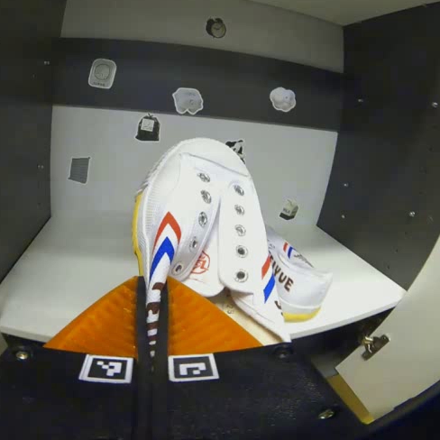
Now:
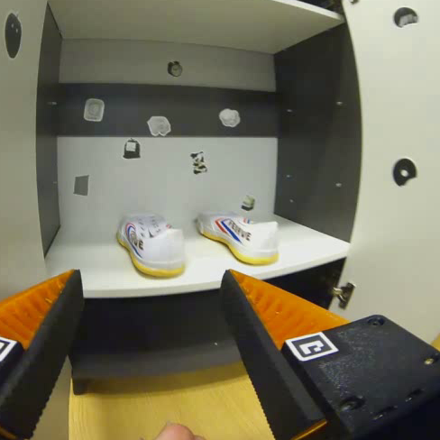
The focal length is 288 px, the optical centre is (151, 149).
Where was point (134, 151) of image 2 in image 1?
[152, 131]
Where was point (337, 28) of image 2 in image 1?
[437, 5]
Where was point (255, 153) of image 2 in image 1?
[307, 149]
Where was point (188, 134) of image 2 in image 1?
[225, 116]
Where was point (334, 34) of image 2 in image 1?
[434, 12]
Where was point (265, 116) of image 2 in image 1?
[326, 103]
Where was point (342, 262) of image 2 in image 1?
[388, 311]
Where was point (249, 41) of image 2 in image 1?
[316, 5]
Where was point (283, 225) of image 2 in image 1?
[326, 248]
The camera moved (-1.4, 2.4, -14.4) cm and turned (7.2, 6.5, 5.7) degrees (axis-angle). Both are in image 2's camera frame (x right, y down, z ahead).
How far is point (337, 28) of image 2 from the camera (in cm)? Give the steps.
Match in image 1: (437, 5)
Lens distortion: too large to triangulate
Depth by eye ≈ 38.0 cm
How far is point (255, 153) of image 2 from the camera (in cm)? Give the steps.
Match in image 1: (307, 149)
Lens distortion: too large to triangulate
Depth by eye ≈ 60.4 cm
